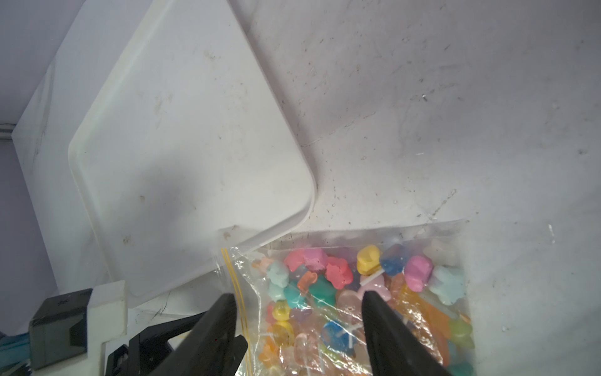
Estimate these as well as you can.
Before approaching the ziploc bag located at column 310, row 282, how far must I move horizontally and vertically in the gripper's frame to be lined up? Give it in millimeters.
10 mm to the right and 68 mm down
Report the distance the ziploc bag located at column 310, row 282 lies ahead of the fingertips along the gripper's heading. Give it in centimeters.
6.8 cm
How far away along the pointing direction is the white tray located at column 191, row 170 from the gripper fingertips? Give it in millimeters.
167 mm
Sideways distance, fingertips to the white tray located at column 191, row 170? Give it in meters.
0.127 m to the left
